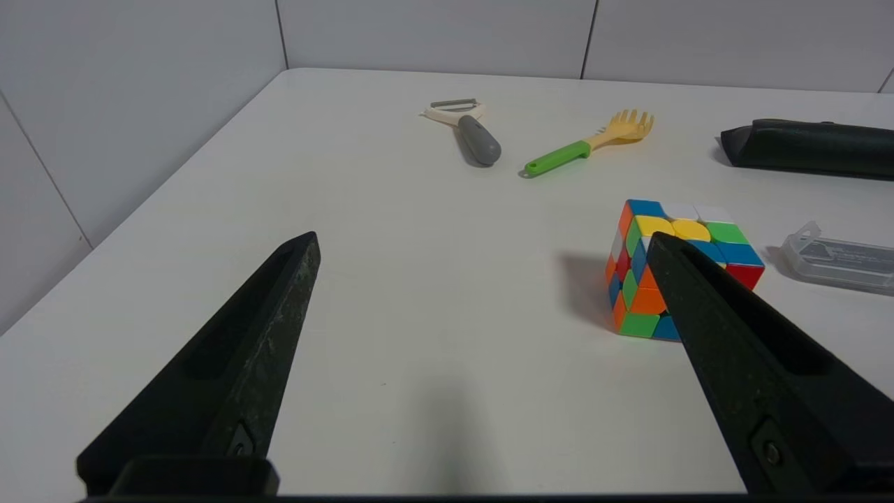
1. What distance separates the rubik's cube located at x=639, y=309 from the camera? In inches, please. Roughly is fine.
10 inches
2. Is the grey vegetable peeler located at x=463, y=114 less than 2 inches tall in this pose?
yes
